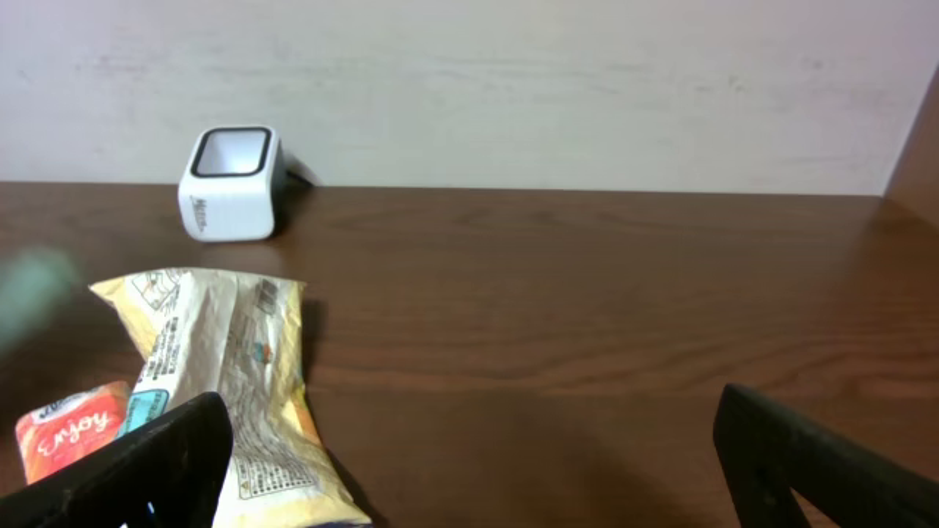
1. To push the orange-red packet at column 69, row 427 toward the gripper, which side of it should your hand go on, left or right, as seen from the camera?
left
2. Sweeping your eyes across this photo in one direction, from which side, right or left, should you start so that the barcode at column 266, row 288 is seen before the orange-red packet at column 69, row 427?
right
